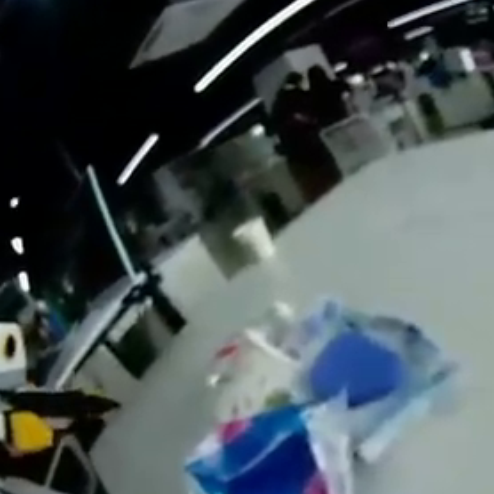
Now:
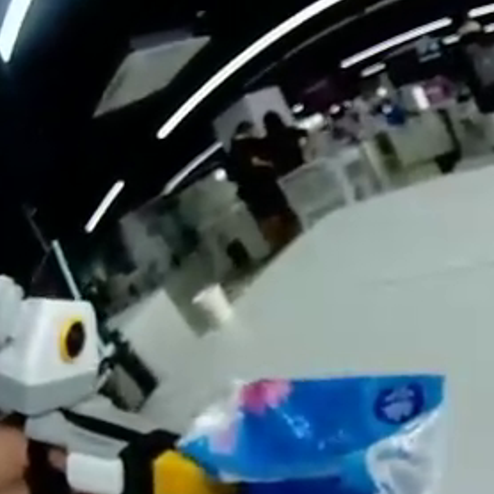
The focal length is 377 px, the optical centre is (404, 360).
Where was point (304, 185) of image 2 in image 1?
[346, 138]
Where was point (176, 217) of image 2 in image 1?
[211, 171]
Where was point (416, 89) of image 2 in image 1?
[463, 51]
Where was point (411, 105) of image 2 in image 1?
[457, 66]
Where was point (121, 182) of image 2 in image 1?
[156, 135]
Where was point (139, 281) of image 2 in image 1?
[171, 232]
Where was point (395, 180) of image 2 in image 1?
[438, 138]
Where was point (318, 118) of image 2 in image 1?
[360, 78]
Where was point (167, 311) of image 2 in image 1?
[199, 256]
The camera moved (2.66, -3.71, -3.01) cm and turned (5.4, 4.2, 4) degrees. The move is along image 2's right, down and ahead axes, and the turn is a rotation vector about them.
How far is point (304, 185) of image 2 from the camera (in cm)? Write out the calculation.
Same point in image 1: (346, 138)
Lens distortion: too large to triangulate
Depth ≈ 264.8 cm
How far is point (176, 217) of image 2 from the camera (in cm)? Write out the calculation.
Same point in image 1: (211, 171)
Lens distortion: too large to triangulate
Depth ≈ 415.8 cm
